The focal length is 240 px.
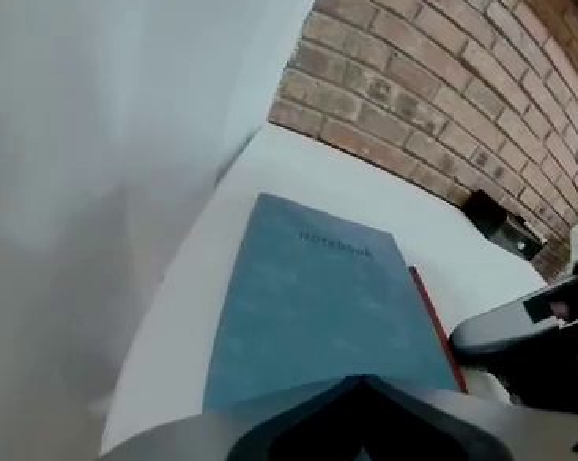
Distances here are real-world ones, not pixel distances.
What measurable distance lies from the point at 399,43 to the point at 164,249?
0.58 metres

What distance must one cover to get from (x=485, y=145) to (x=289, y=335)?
2.114 ft

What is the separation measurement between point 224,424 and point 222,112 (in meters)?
0.33

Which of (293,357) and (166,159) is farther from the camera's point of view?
(166,159)

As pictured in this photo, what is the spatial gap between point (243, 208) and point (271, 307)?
0.11 meters

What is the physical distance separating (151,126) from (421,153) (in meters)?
0.52

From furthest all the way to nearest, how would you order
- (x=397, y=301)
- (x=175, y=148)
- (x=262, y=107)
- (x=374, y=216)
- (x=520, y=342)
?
(x=262, y=107) → (x=175, y=148) → (x=374, y=216) → (x=397, y=301) → (x=520, y=342)

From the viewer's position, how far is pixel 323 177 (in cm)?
34.7

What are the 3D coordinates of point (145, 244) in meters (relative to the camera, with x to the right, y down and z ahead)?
(-0.261, 0.021, 0.426)

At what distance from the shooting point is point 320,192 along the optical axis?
0.992 ft

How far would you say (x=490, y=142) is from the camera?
0.45 metres

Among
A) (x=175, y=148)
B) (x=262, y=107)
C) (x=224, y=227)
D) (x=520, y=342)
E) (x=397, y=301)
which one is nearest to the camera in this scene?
(x=520, y=342)

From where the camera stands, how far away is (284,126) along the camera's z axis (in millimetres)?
493

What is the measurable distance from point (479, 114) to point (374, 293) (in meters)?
0.55

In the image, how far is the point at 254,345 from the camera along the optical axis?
11.6cm

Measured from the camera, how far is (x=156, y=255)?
0.44 metres

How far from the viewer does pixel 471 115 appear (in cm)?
42.2

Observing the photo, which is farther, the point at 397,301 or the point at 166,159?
the point at 166,159

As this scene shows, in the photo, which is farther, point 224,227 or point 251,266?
point 224,227

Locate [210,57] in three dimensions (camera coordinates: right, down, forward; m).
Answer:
(-0.101, -0.202, 0.260)

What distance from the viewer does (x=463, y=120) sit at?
16.99 inches

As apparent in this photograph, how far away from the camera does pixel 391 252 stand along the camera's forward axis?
0.22m

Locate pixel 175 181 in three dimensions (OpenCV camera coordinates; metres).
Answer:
(-0.170, -0.073, 0.359)
